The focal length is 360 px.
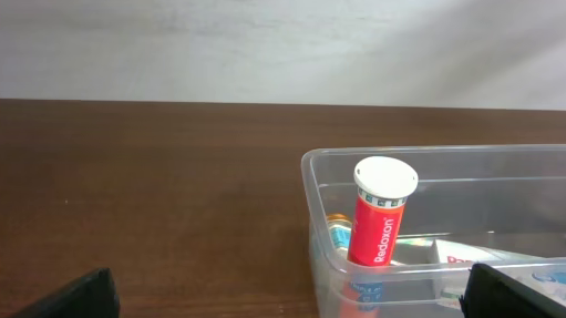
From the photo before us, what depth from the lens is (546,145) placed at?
0.312 metres

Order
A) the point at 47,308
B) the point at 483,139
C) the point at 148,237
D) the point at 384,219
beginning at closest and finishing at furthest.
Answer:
the point at 47,308
the point at 384,219
the point at 148,237
the point at 483,139

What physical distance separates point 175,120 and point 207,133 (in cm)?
7.0

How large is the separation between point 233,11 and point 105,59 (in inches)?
8.89

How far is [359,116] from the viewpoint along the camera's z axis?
59.7cm

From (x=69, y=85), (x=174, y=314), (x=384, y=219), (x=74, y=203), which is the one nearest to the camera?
(x=384, y=219)

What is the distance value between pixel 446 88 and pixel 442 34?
0.095 meters

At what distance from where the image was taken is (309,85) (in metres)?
0.621

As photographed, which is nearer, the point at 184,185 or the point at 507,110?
the point at 184,185

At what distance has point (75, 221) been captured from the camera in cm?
36.6

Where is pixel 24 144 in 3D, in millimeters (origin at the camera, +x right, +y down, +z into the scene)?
(-347, -20, 493)

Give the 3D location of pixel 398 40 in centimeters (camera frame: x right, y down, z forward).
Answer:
(18.9, -19.5, 58.3)

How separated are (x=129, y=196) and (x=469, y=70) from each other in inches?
22.35

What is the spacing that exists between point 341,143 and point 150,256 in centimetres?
29.8

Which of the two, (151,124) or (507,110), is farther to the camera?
(507,110)

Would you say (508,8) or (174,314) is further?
(508,8)

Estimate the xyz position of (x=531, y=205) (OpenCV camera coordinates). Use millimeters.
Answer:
(241, 45, 338)

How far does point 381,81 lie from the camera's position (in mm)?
618

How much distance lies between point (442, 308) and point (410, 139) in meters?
0.352

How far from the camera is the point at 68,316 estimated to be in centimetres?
7.7

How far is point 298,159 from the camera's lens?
47.7 cm

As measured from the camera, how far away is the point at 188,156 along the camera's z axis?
47.7cm

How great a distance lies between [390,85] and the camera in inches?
24.47
